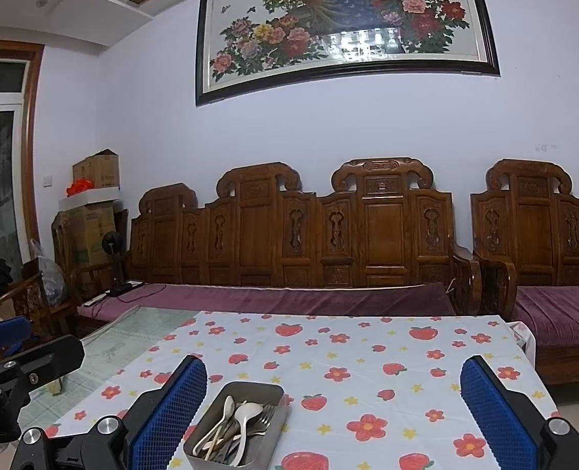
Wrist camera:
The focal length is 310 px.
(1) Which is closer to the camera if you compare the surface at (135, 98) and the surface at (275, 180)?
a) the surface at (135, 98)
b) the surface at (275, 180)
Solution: b
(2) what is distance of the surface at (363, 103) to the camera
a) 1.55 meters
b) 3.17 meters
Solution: a
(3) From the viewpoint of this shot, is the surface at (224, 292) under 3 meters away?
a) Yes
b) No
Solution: a
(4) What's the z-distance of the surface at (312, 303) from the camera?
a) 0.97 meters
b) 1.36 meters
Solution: b
